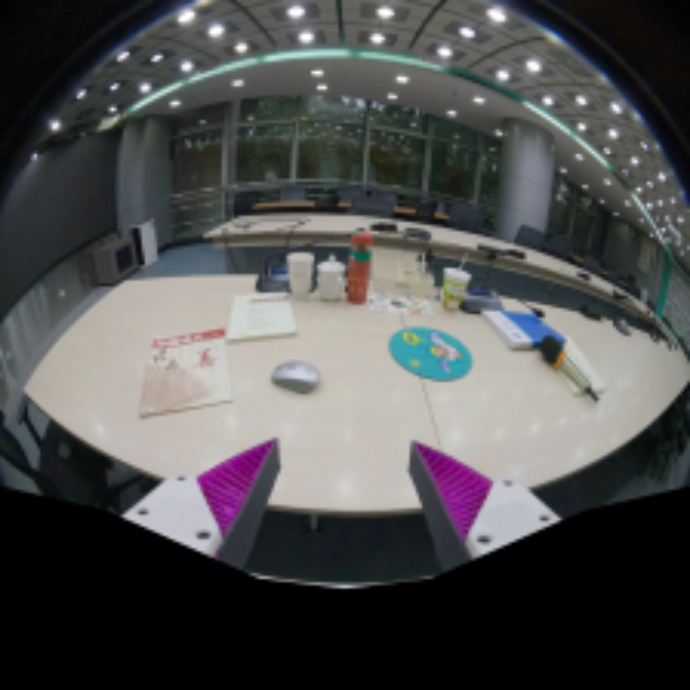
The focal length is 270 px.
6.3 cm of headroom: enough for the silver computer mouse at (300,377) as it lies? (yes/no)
Yes
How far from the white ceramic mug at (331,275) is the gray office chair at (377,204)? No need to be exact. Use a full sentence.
The real-world distance between the gray office chair at (377,204) and the white ceramic mug at (331,275) is approximately 242 cm.
